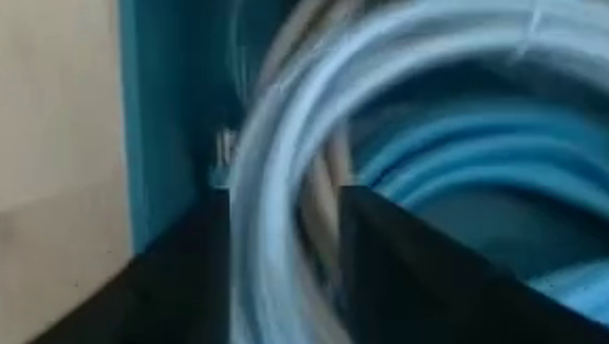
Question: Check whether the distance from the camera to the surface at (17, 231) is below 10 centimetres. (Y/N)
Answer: N

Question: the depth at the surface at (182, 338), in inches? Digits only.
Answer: 2.4

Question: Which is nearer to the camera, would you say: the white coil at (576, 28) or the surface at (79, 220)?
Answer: white coil at (576, 28)

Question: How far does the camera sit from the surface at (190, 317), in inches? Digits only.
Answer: 2.6

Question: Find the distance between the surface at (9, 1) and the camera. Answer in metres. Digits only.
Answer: 0.189

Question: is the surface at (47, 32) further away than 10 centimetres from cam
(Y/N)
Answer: Y

